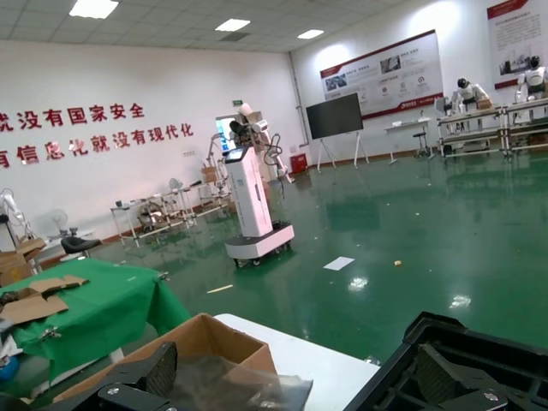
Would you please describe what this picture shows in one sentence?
A large room with a shiny green floor holds a white wheeled robot, a dark screen on a stand, workbenches with equipment along the walls, and red Chinese lettering on a white wall.
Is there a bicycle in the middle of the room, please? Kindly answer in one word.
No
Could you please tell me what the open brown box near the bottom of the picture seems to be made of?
Cardboard
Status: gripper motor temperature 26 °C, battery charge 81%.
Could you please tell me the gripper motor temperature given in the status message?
26 °C
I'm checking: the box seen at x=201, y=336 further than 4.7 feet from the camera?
Nope.
